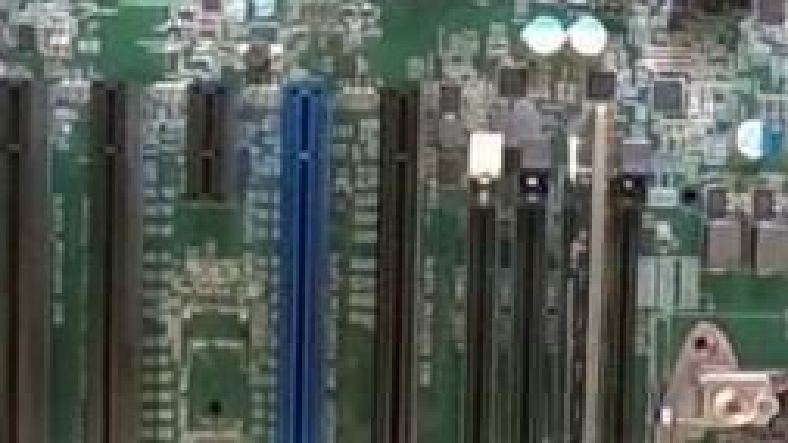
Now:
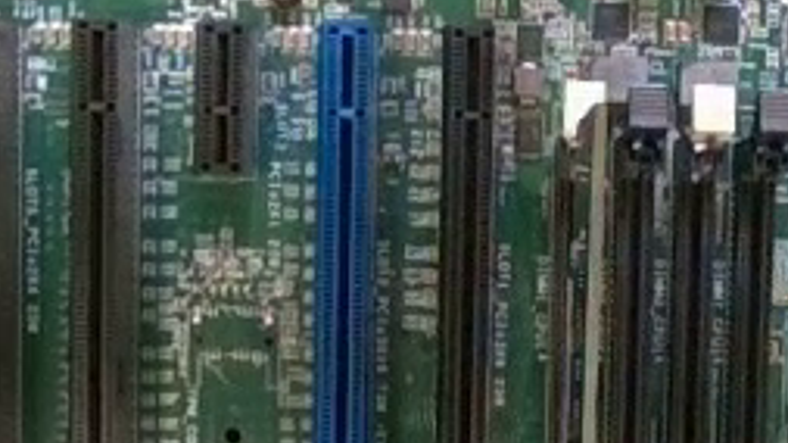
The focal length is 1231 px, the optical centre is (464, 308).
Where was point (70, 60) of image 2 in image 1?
[89, 112]
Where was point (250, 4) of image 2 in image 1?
[231, 69]
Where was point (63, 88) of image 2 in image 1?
[84, 133]
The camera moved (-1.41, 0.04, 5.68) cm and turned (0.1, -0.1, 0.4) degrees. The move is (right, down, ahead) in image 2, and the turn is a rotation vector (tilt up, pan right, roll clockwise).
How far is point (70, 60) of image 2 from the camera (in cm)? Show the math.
Same point in image 1: (89, 112)
Lens distortion: small
Without the rotation = (89, 112) rotated by (-0.1, 0.1, -0.4) degrees = (90, 117)
Shift in y = 117 - 60 = 57 px
Pixels from centre = 117 - 308 = -191 px
Depth = (focal length * move down - pixels from centre * move ahead) / shift = (1231 * 0.04 - (-191) * 5.68) / 57 = (49.24 - (-1084.88)) / 57 = 1134.12 / 57 = 19.9 cm
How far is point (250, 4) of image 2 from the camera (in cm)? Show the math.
Same point in image 1: (231, 69)
Lens distortion: small
Without the rotation = (231, 69) rotated by (-0.1, 0.1, -0.4) degrees = (232, 73)
Shift in y = 73 - 4 = 69 px
Pixels from centre = 73 - 308 = -235 px
Depth = (focal length * move down - pixels from centre * move ahead) / shift = (1231 * 0.04 - (-235) * 5.68) / 69 = (49.24 - (-1334.8)) / 69 = 1384.04 / 69 = 20.1 cm
